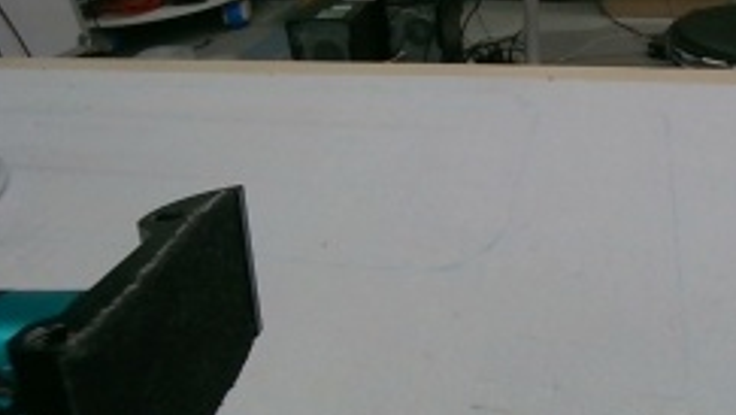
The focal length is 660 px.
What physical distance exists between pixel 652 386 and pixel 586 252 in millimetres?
72

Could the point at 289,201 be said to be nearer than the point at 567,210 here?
No

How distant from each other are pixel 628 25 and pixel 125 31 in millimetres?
2081

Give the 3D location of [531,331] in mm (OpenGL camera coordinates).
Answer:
(58, -44, -228)

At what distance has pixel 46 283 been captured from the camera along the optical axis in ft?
0.988

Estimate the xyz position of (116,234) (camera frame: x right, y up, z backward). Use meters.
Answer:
(-0.114, -0.012, -0.327)

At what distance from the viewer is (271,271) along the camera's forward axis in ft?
0.927

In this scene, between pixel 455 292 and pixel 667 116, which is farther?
pixel 667 116

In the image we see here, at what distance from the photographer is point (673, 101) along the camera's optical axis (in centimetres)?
36.5

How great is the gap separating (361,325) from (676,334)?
0.367 ft

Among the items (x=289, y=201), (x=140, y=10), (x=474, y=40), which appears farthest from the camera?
(x=140, y=10)

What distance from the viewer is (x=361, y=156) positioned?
0.359 meters

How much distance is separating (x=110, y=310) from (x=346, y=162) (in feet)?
0.952

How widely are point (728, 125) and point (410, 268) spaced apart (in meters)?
0.199

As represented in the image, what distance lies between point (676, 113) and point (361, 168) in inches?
7.12

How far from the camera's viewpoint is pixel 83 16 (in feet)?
8.559

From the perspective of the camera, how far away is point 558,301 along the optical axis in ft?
0.781

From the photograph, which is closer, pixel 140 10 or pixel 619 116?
pixel 619 116

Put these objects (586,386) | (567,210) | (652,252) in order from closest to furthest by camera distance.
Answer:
(586,386)
(652,252)
(567,210)

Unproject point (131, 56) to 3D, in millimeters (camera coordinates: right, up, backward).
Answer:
(-904, 595, -2732)

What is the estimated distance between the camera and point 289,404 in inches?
8.64

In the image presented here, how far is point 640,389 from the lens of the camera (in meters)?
0.198

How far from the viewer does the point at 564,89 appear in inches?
15.69
